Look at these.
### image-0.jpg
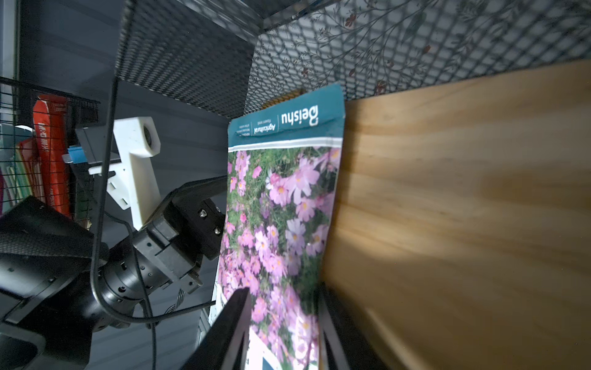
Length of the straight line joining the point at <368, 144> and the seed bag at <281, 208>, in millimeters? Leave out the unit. 49
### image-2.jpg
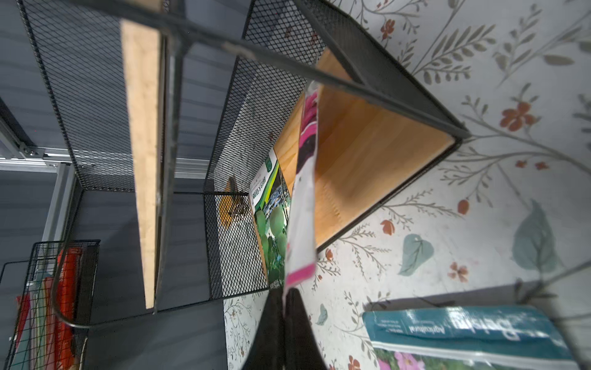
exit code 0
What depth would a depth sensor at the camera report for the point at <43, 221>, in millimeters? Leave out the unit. 496
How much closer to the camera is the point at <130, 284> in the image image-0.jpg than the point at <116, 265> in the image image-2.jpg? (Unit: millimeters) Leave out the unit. 336
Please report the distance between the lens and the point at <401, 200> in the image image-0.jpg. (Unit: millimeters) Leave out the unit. 73
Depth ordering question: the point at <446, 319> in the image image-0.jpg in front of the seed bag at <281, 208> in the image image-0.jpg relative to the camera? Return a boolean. True
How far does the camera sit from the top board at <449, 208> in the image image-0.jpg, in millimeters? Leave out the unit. 63
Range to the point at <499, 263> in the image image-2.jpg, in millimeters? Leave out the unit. 114
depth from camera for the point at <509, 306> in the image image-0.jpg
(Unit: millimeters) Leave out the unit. 53
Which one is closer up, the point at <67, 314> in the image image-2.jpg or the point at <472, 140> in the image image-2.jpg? point at <472, 140> in the image image-2.jpg
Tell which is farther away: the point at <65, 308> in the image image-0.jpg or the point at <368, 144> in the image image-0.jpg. point at <65, 308> in the image image-0.jpg
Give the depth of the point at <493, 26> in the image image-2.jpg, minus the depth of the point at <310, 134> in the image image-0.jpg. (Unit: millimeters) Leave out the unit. 29
